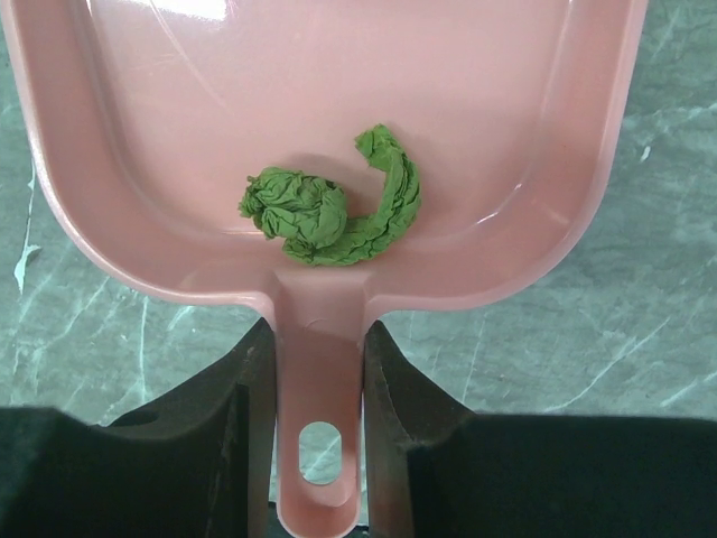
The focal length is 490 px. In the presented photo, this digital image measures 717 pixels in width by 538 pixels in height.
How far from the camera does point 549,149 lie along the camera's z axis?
133 mm

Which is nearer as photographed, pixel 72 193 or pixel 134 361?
pixel 72 193

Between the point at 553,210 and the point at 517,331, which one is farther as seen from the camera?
the point at 517,331

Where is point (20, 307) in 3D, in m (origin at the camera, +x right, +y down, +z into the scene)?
(-0.214, 0.025, 0.299)

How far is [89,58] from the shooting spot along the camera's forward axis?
4.84 inches

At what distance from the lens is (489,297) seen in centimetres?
12.7

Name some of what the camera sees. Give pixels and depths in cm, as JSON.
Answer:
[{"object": "pink dustpan", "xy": [193, 100], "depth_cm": 13.2}]

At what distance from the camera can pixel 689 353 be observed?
301 millimetres

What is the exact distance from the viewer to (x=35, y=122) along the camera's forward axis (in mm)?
110

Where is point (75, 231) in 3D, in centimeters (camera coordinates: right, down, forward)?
(-7.1, -0.9, 11.8)

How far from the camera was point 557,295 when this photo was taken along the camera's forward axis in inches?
11.53

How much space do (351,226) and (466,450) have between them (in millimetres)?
105

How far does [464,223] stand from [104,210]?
10.1 cm

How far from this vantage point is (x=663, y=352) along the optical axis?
0.301 meters

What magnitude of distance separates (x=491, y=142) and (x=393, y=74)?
1.29 inches

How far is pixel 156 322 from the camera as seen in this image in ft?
0.983

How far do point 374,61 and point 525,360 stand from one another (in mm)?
229

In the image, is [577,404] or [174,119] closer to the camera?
[174,119]
